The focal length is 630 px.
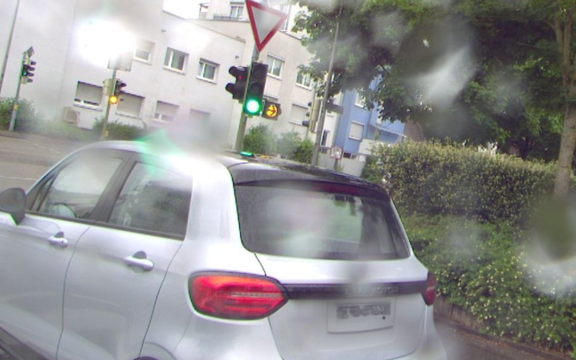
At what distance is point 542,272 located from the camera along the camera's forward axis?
6.47 metres

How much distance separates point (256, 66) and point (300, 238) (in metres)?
41.6

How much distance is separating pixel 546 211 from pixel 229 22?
41.3 meters

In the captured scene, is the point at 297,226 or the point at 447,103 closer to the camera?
the point at 297,226

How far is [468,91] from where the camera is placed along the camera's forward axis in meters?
14.6

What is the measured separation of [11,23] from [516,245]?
31949mm

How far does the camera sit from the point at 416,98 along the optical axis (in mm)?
14706

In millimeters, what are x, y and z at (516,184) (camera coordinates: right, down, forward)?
(3377, 67, 8948)

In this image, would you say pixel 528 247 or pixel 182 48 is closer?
pixel 528 247

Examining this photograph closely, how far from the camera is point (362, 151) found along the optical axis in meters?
55.3

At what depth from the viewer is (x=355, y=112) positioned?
178ft

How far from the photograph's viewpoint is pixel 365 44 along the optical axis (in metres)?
16.2

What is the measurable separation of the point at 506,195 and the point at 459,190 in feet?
2.83

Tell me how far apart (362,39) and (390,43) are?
1863mm

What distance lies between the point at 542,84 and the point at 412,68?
6.88 m

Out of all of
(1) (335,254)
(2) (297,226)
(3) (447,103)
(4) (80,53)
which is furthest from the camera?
(4) (80,53)

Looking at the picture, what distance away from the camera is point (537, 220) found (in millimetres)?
7877

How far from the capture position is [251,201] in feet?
9.39

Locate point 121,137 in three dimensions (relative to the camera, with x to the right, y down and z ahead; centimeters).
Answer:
(-867, -218, 3547)

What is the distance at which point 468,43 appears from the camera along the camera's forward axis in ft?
29.4

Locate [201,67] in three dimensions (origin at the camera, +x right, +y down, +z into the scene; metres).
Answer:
(-5.57, -7.25, 43.51)

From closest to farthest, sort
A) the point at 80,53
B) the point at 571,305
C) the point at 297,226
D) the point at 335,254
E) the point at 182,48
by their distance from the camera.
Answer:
the point at 335,254
the point at 297,226
the point at 571,305
the point at 80,53
the point at 182,48

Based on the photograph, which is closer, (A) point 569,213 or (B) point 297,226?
(B) point 297,226
